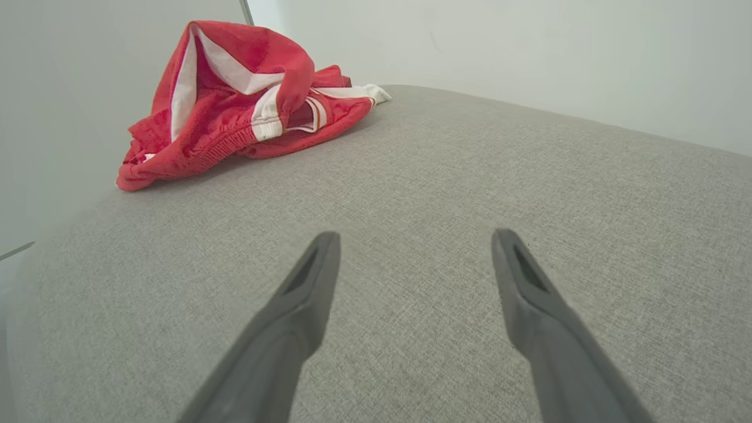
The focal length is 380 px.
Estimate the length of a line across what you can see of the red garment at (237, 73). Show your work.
Actual size ≈ 12.2 cm
Edges: (225, 22), (257, 158)
Size in pixels = √((257 - 225)² + (158 - 22)²) = 140 px
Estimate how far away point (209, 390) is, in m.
0.064
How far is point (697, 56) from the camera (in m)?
0.448
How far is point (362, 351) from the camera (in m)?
0.186
